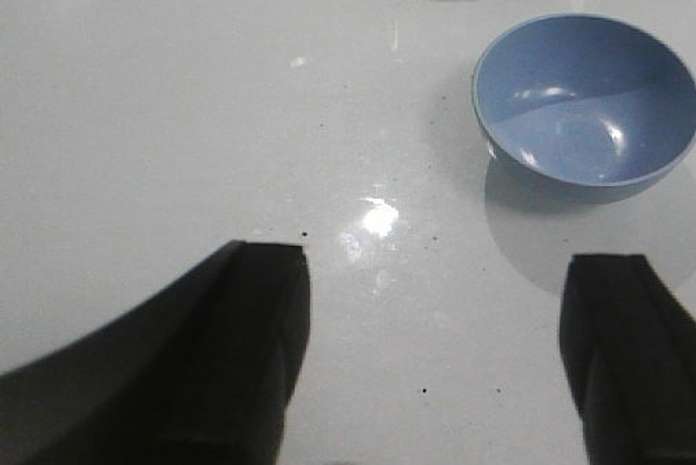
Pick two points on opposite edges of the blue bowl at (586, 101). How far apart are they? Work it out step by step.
True size: about 13.3 cm
Edges: (478, 63), (692, 144)
Size in pixels = sqrt((692 - 478)^2 + (144 - 63)^2) = 229 px
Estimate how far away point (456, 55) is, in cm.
49.5
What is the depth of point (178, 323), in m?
0.086
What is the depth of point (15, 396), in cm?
7.1
